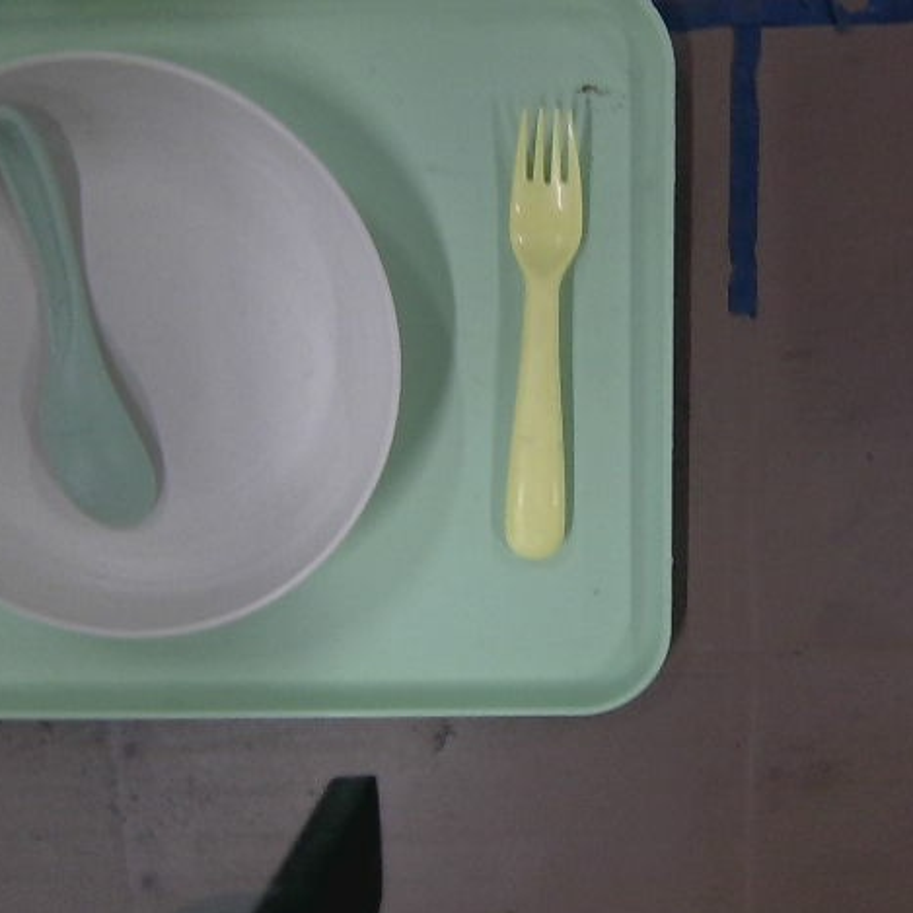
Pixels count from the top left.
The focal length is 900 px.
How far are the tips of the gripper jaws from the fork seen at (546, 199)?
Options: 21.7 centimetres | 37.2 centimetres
21.7 centimetres
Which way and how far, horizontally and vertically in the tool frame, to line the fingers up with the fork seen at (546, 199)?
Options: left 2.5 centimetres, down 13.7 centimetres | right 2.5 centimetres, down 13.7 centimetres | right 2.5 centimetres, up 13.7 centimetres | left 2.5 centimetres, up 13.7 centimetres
left 2.5 centimetres, up 13.7 centimetres
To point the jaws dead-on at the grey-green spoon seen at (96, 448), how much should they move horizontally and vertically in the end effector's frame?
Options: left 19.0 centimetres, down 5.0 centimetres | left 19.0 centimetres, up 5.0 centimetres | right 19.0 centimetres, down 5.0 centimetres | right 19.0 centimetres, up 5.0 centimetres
left 19.0 centimetres, up 5.0 centimetres
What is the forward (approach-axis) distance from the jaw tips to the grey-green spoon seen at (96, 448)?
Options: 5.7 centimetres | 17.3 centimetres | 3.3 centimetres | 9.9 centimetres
17.3 centimetres
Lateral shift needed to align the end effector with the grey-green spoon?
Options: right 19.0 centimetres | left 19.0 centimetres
left 19.0 centimetres
